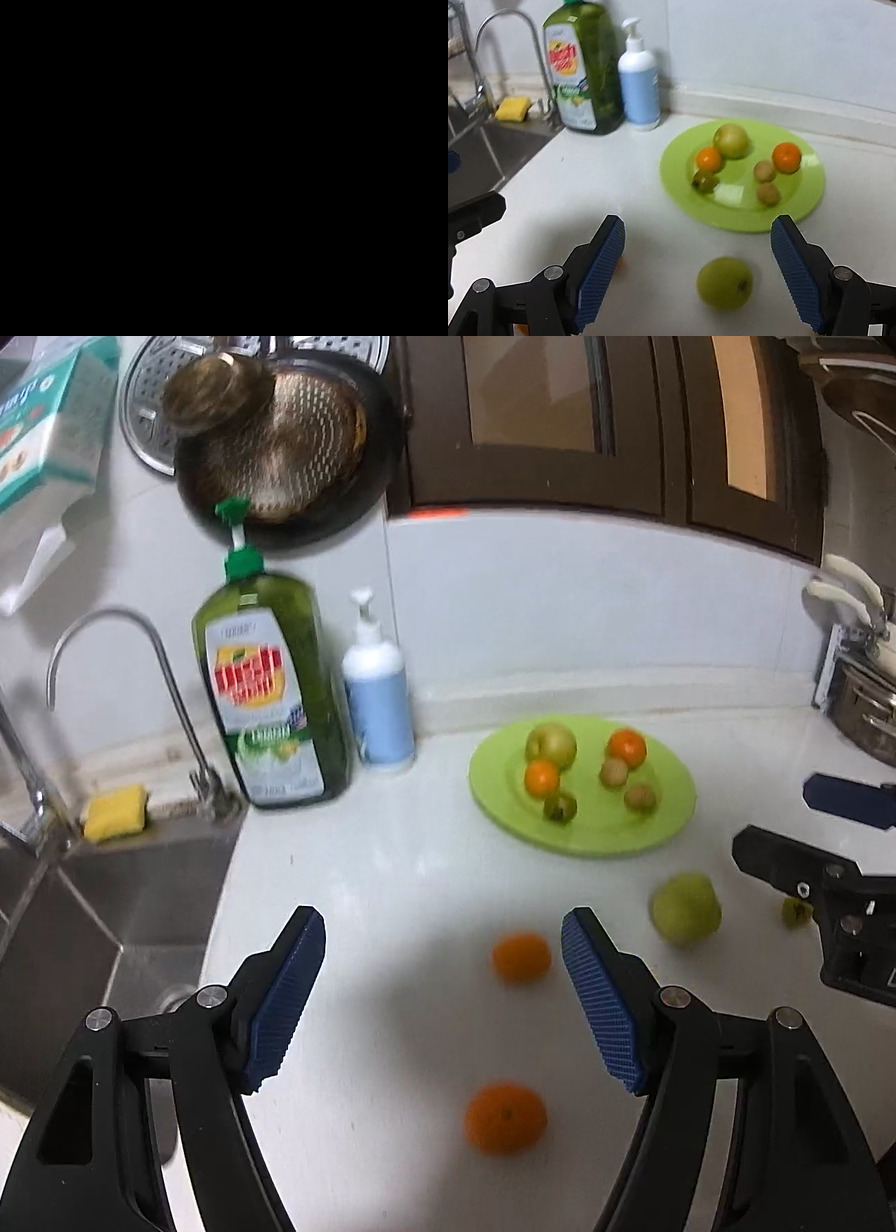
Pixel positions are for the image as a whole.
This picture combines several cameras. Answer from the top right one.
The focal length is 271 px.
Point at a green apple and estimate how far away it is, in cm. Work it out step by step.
Pixel: (730, 141)
Edge pixels: (719, 127), (746, 155)
Apparent span = sqrt((746 - 719)^2 + (155 - 127)^2) = 39 px
Real span ≈ 5.5 cm
Distance from the camera = focal length * real span / apparent span = 271 * 5.5 / 39 = 38.2 cm
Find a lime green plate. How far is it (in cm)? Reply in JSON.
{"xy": [804, 208], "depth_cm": 29.3}
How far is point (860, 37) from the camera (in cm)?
34.7
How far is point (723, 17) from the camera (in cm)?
39.7
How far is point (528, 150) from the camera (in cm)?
43.9
